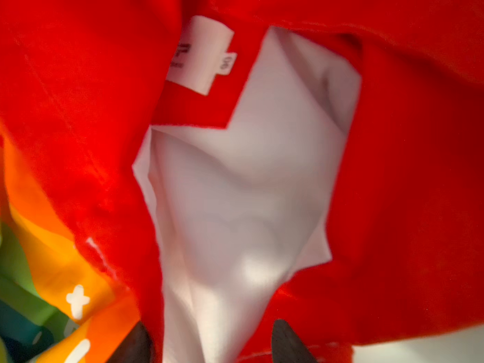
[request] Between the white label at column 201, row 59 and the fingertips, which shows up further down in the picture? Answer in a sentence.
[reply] The fingertips are further down in the picture.
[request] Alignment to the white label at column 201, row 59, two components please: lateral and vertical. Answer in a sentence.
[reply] Along its own axes, the gripper should go toward the white label at column 201, row 59 by 0 inches to the left and 4 inches up.
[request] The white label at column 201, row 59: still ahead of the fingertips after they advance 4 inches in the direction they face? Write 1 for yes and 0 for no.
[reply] 0
